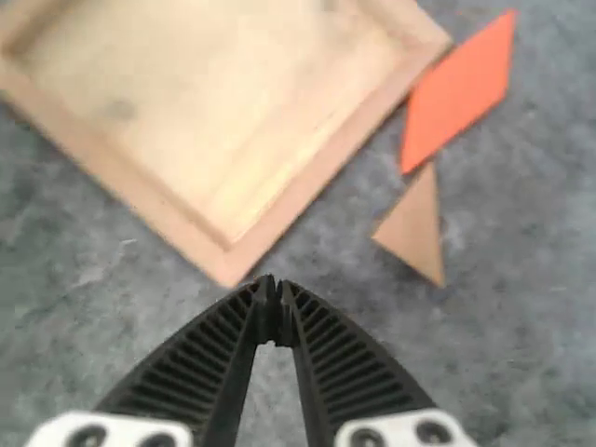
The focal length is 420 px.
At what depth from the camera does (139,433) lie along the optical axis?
71 millimetres

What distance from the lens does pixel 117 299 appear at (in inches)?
5.97

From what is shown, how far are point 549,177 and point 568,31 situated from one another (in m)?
0.061

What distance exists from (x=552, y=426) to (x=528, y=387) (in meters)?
0.019

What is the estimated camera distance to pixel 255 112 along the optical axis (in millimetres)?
155

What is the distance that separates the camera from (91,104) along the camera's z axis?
150 millimetres

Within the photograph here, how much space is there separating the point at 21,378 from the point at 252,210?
0.331 ft

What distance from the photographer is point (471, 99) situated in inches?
6.13

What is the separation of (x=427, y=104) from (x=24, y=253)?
0.507 ft

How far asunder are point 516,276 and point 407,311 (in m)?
0.046

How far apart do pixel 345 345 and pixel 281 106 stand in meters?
0.094

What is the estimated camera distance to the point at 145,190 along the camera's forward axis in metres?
0.143

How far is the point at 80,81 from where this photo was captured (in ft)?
0.491

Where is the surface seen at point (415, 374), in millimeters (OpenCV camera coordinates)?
(42, 58, 162)

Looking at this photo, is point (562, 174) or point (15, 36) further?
point (562, 174)

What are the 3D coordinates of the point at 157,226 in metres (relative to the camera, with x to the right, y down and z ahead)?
(-0.051, 0.001, 0.143)

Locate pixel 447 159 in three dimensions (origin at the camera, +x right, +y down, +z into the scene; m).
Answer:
(0.055, -0.025, 0.164)

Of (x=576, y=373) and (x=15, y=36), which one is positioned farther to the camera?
(x=576, y=373)

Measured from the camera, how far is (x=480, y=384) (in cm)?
16.4

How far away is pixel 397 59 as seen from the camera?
0.523 ft
